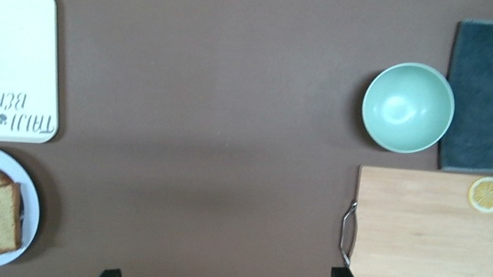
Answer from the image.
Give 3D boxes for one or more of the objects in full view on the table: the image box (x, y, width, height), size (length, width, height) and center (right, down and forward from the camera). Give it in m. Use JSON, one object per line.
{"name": "mint green bowl", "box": [362, 63, 93, 90], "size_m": [0.134, 0.128, 0.043], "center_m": [0.249, -0.048, 0.552]}

